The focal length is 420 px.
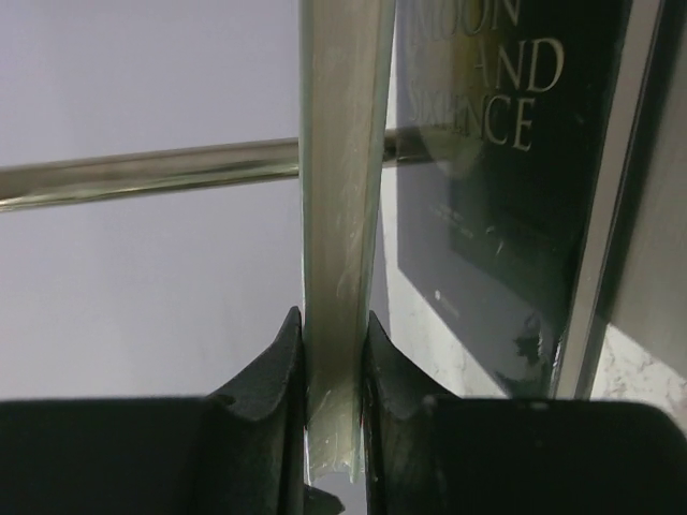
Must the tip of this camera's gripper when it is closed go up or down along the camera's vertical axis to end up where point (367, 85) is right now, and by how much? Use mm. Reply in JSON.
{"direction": "up", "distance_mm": 55}

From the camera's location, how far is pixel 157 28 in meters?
0.531

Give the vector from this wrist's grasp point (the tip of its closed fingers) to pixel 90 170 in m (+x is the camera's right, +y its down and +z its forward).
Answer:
(-0.138, -0.070, 0.083)

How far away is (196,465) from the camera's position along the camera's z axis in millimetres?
34

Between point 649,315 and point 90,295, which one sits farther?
point 90,295

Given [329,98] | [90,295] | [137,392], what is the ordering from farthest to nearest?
[137,392]
[90,295]
[329,98]

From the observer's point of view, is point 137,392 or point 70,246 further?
point 137,392

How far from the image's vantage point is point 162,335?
2.082 feet

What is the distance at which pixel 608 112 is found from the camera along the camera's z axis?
0.110 meters

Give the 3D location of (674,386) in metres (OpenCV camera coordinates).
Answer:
(0.148, 0.057, 0.185)

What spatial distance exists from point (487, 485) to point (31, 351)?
0.745m

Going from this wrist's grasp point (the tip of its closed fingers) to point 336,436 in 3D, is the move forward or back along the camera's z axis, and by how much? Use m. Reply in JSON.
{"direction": "back", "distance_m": 0.024}

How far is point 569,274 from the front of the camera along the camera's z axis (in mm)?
130

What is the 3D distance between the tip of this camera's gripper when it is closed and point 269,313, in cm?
53.2

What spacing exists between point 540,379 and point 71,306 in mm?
638

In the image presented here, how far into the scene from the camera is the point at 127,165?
235mm

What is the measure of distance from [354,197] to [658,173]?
83 millimetres

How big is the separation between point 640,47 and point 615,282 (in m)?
0.065

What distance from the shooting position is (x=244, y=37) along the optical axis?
556mm

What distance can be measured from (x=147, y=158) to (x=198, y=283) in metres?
0.413

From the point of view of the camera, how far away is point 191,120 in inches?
22.34

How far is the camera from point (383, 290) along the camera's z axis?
635mm

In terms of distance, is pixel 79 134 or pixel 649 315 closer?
pixel 649 315

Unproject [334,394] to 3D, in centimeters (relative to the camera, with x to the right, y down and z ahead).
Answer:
(-0.2, 3.8, 11.8)

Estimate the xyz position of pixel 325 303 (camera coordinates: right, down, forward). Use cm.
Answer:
(-0.4, 1.1, 10.5)

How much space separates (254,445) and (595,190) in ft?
0.378

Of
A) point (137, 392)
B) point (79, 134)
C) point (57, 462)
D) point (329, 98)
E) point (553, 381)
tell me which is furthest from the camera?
point (137, 392)
